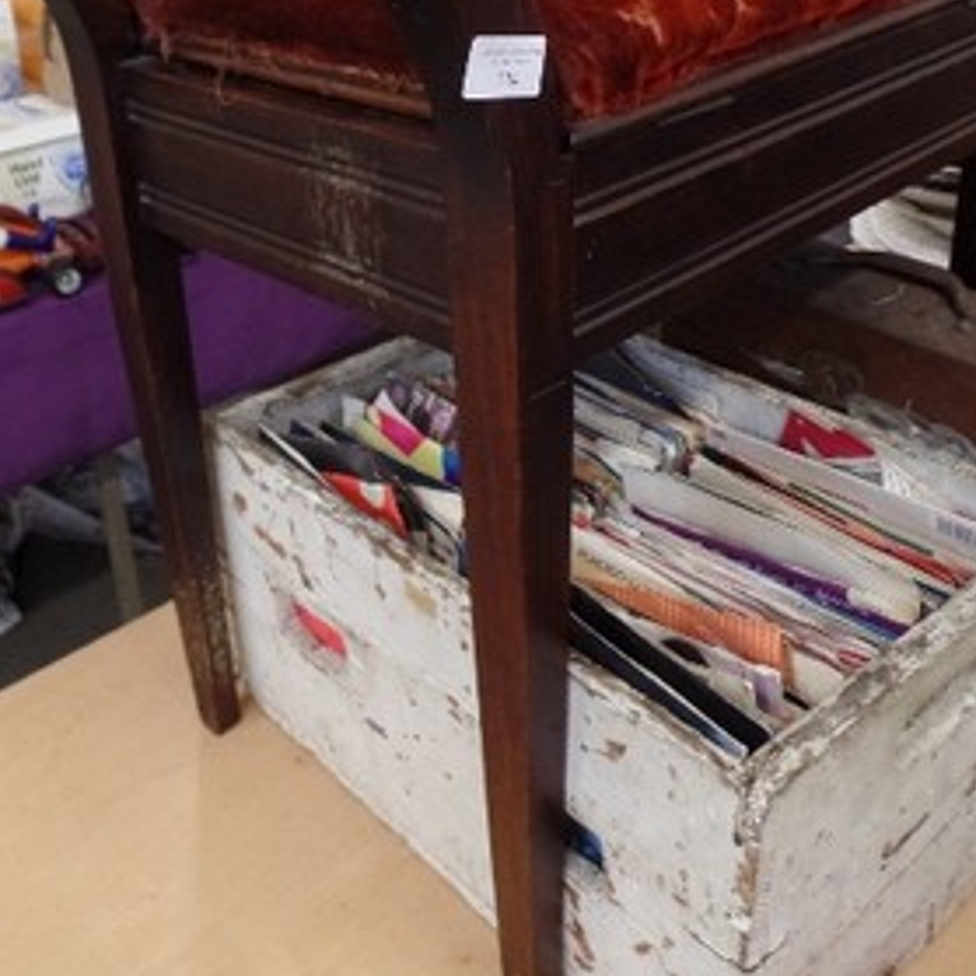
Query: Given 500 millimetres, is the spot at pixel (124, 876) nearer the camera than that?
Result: no
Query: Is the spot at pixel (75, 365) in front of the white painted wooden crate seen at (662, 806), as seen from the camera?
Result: no
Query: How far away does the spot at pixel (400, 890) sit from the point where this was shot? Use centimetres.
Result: ~97.7 centimetres
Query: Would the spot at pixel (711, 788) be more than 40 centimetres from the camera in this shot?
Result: yes
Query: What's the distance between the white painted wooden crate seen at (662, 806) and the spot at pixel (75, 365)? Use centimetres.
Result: ~82.2 centimetres
